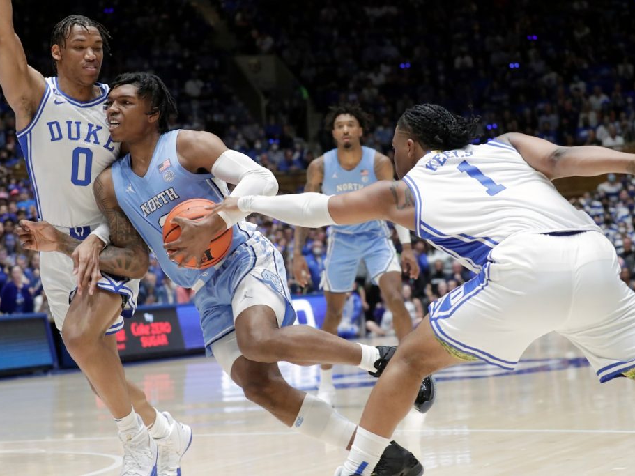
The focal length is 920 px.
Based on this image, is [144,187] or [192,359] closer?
[144,187]

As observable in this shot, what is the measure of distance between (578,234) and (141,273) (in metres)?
2.24

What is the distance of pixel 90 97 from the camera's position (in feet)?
16.5

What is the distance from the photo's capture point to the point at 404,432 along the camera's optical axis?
584cm

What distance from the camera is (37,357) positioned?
12.0 meters

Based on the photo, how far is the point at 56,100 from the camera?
487 centimetres

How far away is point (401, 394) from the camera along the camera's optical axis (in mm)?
3609

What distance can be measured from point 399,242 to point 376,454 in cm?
1345

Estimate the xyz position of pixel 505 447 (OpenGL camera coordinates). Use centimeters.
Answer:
(104, -116, -510)

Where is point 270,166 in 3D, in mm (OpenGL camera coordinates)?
(-1116, 1699, -21876)

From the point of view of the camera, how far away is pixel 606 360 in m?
3.60

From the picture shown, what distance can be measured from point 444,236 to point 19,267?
9928 millimetres

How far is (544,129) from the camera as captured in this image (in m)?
21.6

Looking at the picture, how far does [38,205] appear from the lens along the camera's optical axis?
4.99 m

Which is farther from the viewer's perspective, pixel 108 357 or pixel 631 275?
pixel 631 275

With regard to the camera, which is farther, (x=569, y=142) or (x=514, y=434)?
(x=569, y=142)

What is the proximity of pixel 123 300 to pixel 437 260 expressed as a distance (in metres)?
12.2

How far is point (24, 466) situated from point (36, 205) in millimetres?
1579

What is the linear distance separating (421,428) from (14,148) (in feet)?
49.8

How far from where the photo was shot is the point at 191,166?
459 centimetres

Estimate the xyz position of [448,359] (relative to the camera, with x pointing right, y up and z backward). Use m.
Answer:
(0.52, -0.48, -3.63)

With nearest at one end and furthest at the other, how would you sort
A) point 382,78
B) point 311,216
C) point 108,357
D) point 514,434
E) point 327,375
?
point 311,216, point 108,357, point 514,434, point 327,375, point 382,78

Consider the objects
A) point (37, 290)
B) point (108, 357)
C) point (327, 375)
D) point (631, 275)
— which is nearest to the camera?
point (108, 357)
